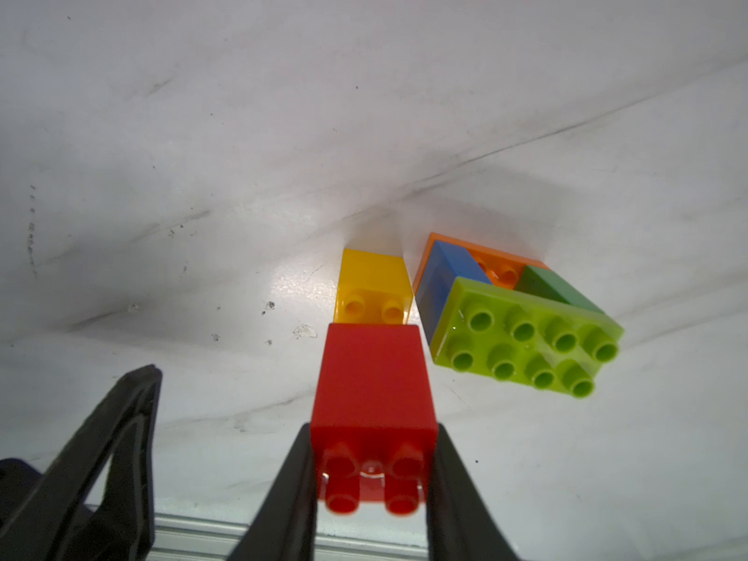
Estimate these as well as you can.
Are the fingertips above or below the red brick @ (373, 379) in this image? Below
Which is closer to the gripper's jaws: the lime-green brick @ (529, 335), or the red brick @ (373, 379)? The red brick
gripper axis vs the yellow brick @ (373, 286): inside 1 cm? Nope
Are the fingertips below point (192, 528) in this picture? Nope
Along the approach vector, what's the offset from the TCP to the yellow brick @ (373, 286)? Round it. About 5 cm
